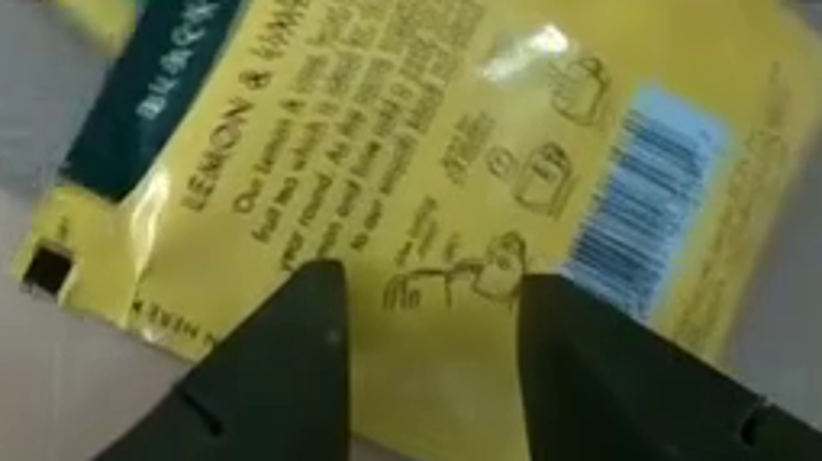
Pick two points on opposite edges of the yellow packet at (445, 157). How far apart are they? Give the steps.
True size ≈ 7.5 cm
Opposite edges: (145, 6), (735, 304)
Apparent size = √((735 - 145)² + (304 - 6)²) = 661 px
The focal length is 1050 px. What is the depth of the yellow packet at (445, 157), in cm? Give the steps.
Depth = focal length × true size / apparent size = 1050 × 7.5 / 661 = 11.9 cm
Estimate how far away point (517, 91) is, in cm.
11.4
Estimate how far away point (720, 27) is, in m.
0.12
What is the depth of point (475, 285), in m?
0.11
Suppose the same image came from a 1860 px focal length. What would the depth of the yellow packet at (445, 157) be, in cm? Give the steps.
Depth = focal length × true size / apparent size = 1860 × 7.5 / 661 = 21.1 cm
